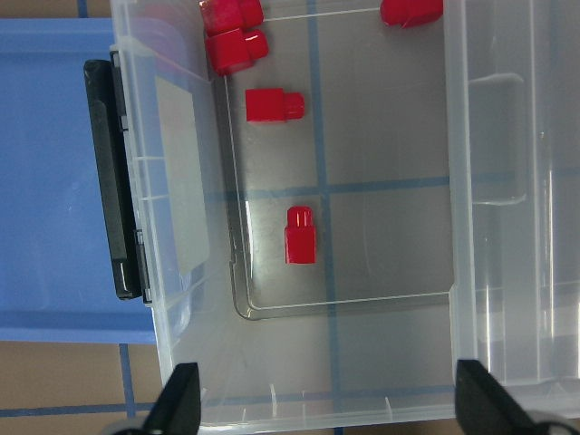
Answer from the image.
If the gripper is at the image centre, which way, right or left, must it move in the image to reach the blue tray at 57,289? Left
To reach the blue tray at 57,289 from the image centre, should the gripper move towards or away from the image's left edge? Towards
